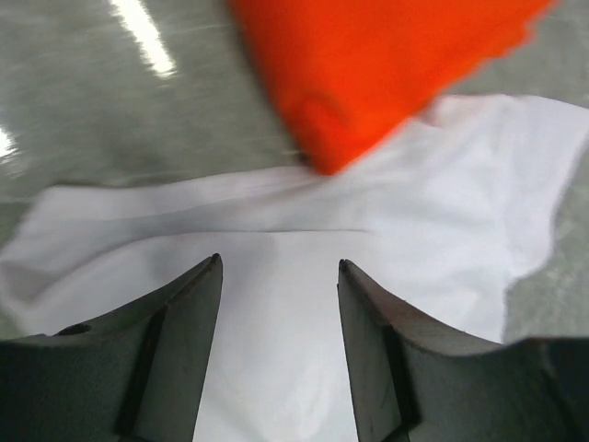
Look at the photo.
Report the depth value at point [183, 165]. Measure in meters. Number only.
0.180
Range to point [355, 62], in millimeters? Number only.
167
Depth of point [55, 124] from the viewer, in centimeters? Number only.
14.9
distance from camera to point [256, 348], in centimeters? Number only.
24.5
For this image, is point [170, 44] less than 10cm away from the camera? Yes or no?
no
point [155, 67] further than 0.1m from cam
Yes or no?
yes
